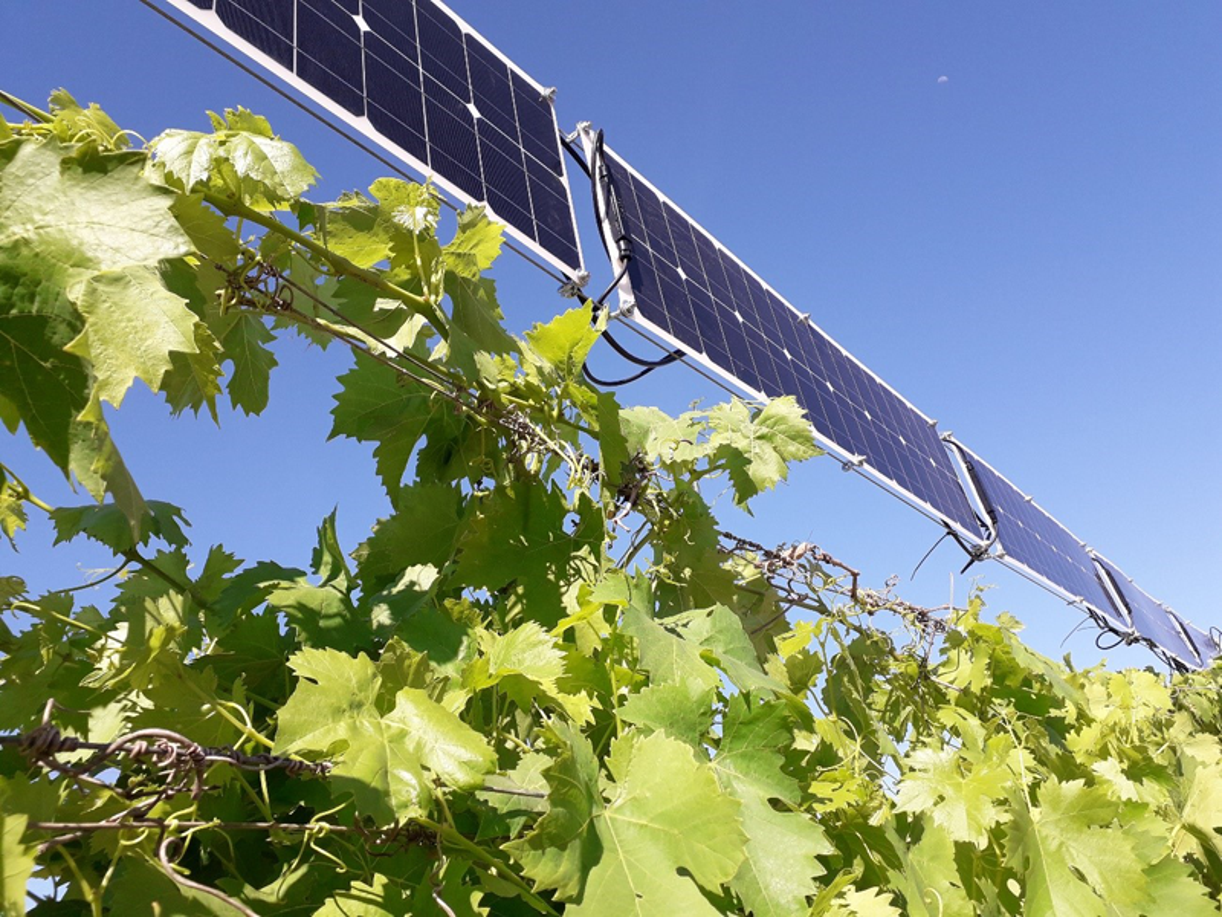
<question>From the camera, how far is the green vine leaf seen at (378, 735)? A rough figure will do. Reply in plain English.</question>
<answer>Close to 0.9 meters.</answer>
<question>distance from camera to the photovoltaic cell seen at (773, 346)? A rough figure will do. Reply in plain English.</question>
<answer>The photovoltaic cell seen at (773, 346) sits about 2.5 meters away.</answer>
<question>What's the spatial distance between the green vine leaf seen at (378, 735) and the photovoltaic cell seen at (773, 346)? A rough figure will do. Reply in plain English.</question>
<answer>Roughly 1.8 meters in a straight line.</answer>
